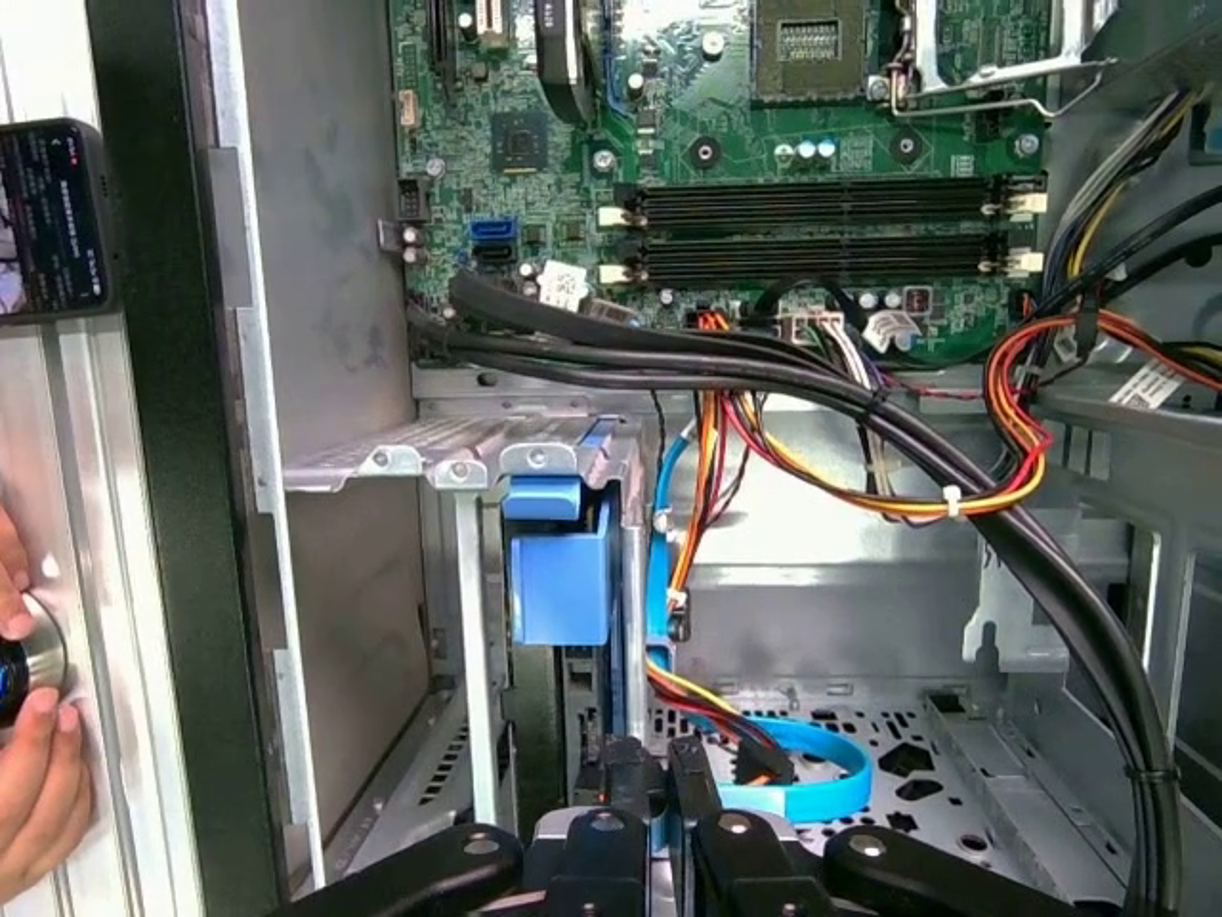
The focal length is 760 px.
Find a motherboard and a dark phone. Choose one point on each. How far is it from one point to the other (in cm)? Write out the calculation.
Motherboard: at (659, 161), depth ≈ 28.9 cm
Dark phone: at (58, 276), depth ≈ 31.9 cm
Offset across the image ≈ 25.7 cm
Depth offset = 31.9 - 28.9 = 3.0 cm
Distance = √(offset across the image² + depth offset²) = √(25.7² + 3.0²) = 25.9 cm
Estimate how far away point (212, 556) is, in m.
0.161
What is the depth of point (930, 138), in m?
0.279
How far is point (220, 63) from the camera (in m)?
0.150
